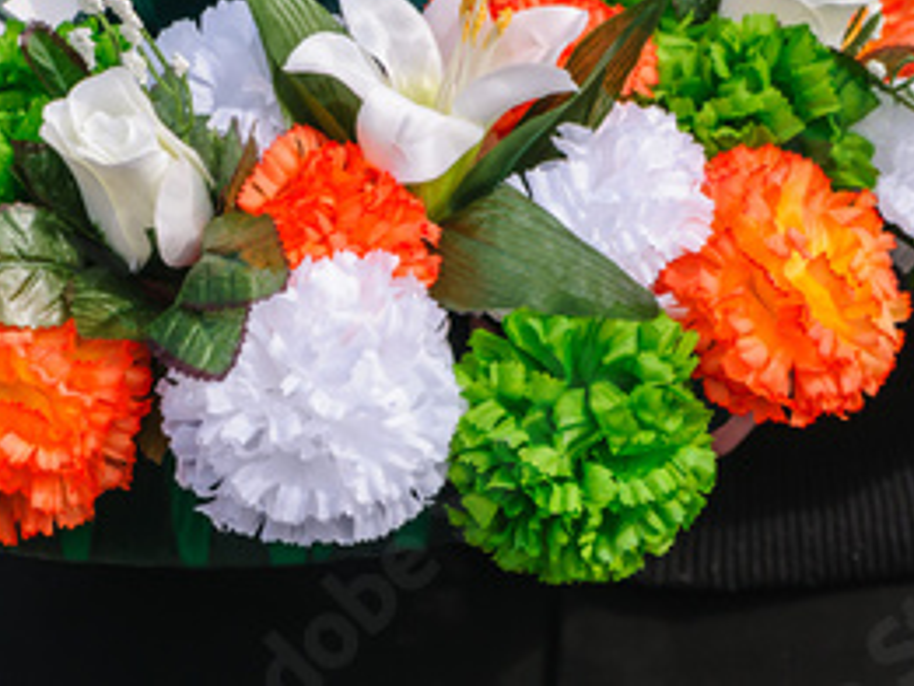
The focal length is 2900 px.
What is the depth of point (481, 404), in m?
0.79
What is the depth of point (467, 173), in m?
0.82
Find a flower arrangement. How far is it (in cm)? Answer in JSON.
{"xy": [302, 208], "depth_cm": 79.3}
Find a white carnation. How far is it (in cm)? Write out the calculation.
Location: (323, 411)
Endpoints: (215, 523), (428, 299)
Size in pixels = √((428 − 215)² + (523 − 299)²) = 309 px
Physical size ≈ 8.3 cm
Distance = focal length × physical size ÷ size in pixels = 2900 × 8.3 ÷ 309 = 77.9 cm
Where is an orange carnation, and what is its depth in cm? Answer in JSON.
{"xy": [5, 414], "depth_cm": 78.7}
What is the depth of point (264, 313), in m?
0.79
